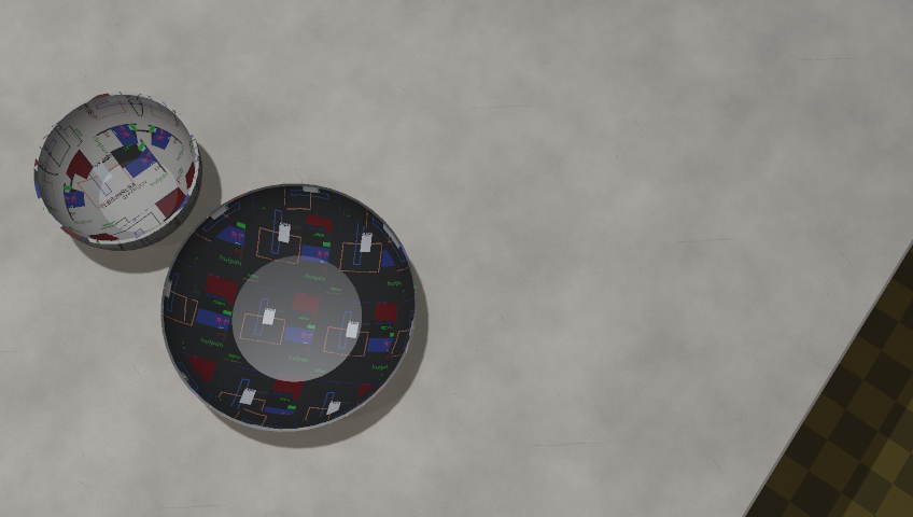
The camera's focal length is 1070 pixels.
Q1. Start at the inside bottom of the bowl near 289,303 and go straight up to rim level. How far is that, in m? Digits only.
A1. 0.04

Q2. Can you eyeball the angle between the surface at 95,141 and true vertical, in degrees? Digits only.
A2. 31

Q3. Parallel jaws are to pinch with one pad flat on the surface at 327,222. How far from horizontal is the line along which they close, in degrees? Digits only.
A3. 49

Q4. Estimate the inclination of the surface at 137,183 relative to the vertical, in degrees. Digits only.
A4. 90

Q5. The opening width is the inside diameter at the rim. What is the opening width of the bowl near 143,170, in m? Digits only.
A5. 0.09

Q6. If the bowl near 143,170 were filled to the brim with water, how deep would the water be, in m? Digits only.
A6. 0.05

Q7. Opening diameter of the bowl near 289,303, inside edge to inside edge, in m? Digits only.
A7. 0.15

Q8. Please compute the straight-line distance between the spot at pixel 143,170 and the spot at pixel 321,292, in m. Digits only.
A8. 0.14

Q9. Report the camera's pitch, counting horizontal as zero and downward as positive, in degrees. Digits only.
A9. 73

